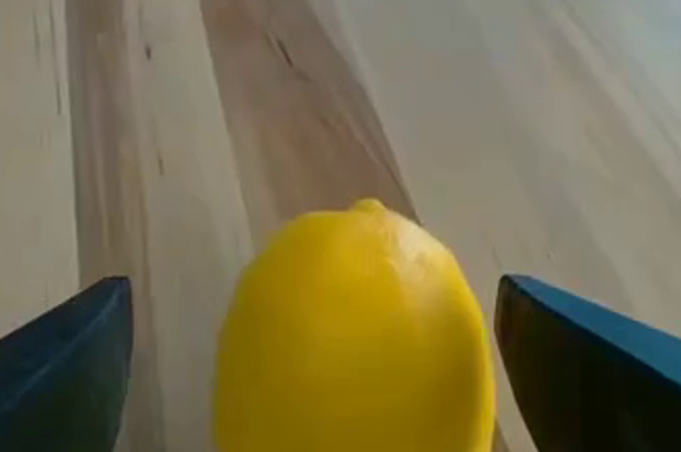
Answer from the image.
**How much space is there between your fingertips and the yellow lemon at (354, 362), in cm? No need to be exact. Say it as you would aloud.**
One centimetre.

